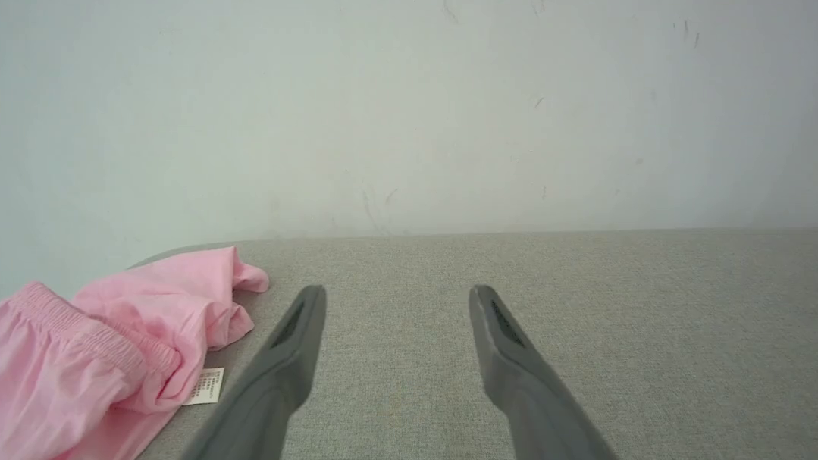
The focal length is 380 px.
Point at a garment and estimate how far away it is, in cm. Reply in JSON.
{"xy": [81, 368], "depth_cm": 20.8}
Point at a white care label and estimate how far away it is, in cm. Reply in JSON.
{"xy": [205, 391], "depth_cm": 25.8}
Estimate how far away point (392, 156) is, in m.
0.529
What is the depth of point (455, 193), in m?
0.558
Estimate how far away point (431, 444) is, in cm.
21.7
